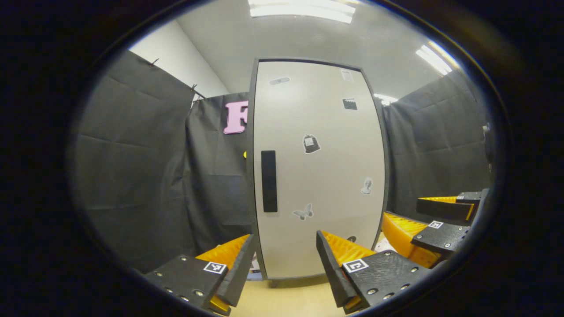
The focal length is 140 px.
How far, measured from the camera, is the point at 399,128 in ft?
2.969

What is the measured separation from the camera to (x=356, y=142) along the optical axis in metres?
0.360

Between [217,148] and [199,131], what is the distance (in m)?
0.256

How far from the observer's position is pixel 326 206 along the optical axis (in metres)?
0.342

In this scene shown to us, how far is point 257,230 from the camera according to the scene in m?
0.331

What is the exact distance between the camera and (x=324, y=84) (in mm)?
368

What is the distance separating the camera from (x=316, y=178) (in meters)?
0.345

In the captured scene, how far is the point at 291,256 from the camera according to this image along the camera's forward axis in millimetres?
331

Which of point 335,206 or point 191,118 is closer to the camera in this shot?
point 335,206

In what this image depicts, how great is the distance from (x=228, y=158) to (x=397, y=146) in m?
1.390

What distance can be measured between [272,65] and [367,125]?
1.224 feet

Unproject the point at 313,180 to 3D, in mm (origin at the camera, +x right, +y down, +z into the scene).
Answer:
(81, 58, 344)

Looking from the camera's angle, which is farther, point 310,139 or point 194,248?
point 194,248

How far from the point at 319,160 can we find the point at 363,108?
0.254 metres

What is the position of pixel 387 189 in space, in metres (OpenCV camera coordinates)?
(0.341, 0.106, 0.354)

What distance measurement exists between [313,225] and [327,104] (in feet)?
1.264

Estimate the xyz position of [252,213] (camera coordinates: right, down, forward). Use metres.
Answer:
(-0.075, 0.155, 0.334)

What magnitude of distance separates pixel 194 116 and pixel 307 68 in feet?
3.634

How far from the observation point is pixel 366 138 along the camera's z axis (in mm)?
362

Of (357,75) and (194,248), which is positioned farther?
(194,248)

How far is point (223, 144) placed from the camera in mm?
1030
